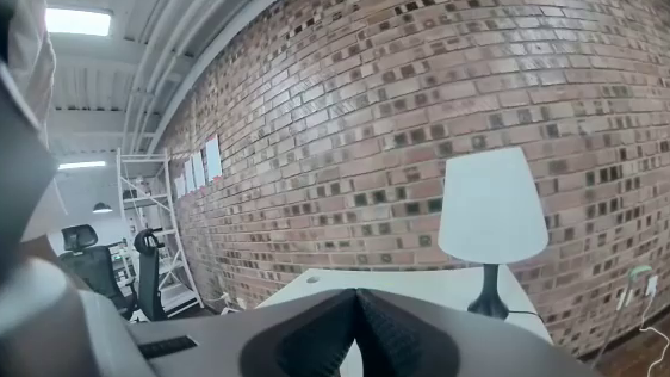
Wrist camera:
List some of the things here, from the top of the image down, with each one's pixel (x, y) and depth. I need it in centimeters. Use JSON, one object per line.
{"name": "white paper sheet", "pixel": [197, 159], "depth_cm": 112.5}
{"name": "white paper sheet", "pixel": [213, 161], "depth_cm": 101.5}
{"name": "white table lamp", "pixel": [492, 215], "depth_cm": 23.1}

